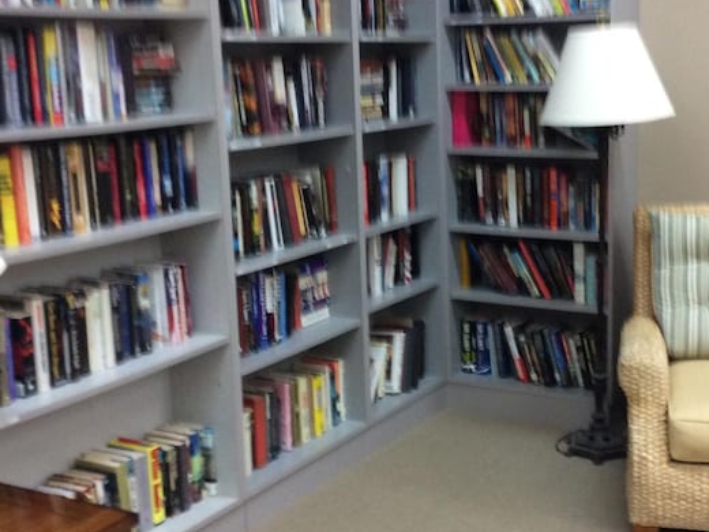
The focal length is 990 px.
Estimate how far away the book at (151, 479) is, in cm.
268.6
